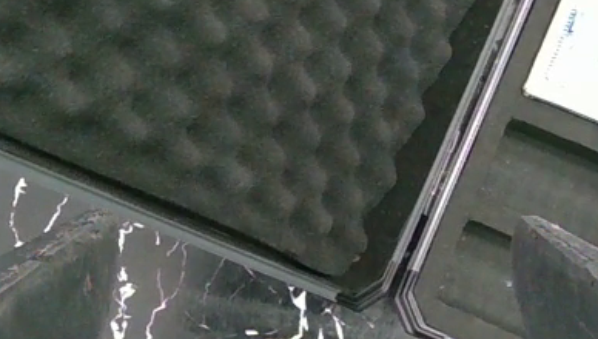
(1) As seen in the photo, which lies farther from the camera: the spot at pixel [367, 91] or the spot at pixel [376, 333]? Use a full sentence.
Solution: Of the spot at pixel [367, 91] and the spot at pixel [376, 333], the more remote from the camera is the spot at pixel [376, 333].
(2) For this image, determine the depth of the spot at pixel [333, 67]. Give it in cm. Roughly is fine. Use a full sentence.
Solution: The range from the camera to the spot at pixel [333, 67] is 28 centimeters.
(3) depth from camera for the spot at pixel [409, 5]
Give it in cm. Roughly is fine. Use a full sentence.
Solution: From where the picture was taken, the spot at pixel [409, 5] is about 30 centimeters away.
